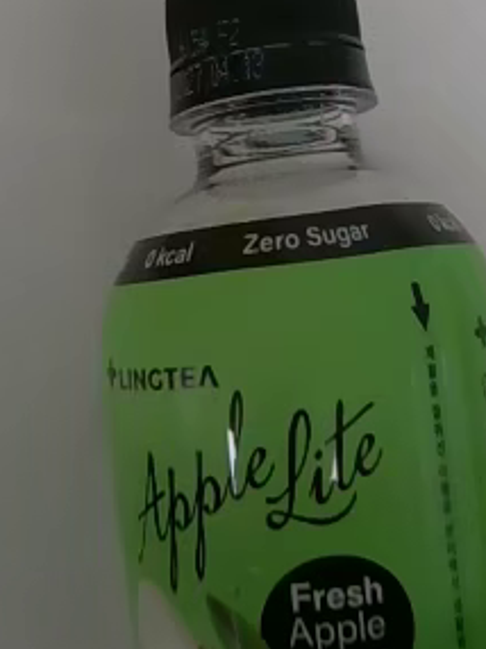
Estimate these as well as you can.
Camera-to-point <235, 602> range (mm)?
116 millimetres

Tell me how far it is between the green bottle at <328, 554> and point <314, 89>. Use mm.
64 millimetres

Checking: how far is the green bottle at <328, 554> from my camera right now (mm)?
113 millimetres

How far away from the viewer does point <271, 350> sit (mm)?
112 millimetres

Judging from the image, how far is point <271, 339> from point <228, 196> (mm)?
25 millimetres

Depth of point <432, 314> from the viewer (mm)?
115 millimetres

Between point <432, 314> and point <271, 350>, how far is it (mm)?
22 millimetres

